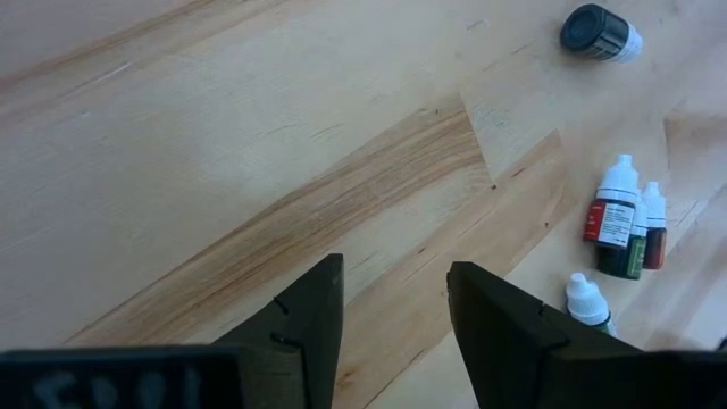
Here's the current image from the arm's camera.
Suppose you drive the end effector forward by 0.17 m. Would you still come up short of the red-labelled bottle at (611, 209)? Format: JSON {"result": false}
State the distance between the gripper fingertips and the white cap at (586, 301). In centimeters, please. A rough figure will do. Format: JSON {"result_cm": 12}
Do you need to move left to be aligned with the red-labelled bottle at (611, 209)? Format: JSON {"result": false}
